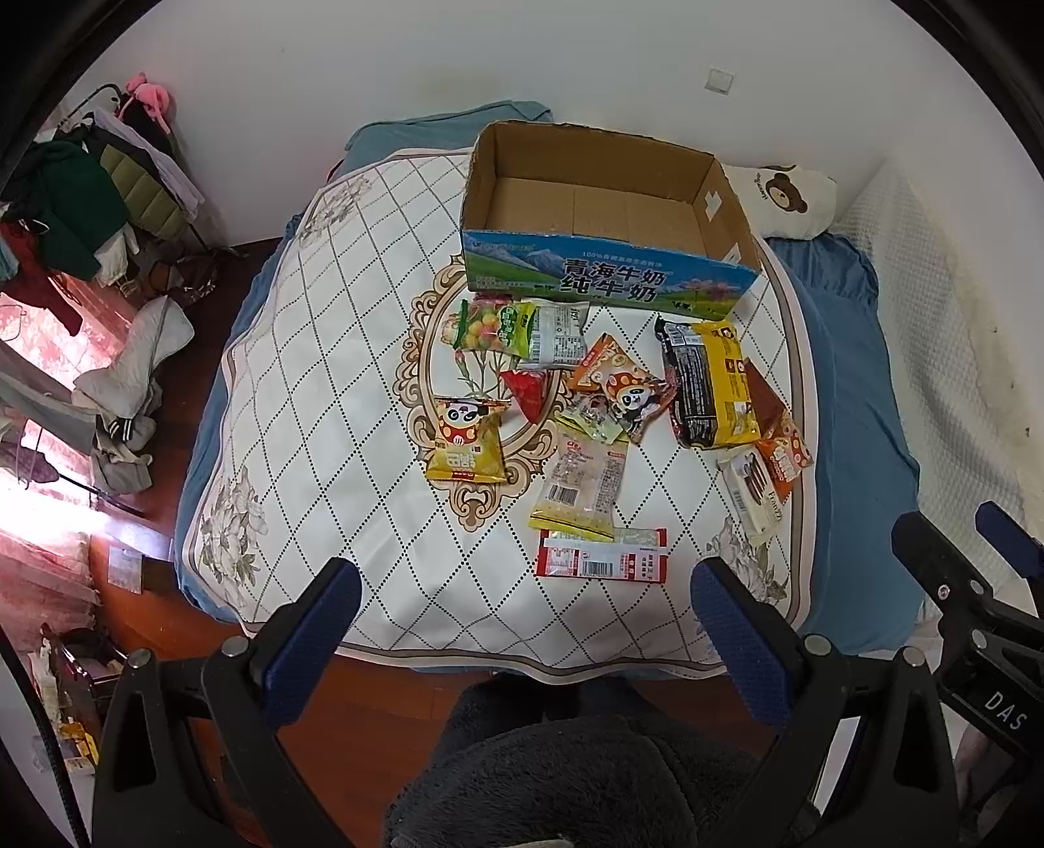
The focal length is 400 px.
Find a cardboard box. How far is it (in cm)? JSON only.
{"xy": [567, 213], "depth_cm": 47.4}
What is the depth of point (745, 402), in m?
0.388
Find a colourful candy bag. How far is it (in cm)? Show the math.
Pixel: (465, 451)
Opposite edges: (465, 479), (471, 398)
Span in the image = √((471 − 465)² + (479 − 398)²) = 81 px
Real span ≈ 7.9 cm
Distance = focal length × real span / span in the image = 400 × 7.9 / 81 = 39.0 cm
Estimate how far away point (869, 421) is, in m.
0.755
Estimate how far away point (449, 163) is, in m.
0.528
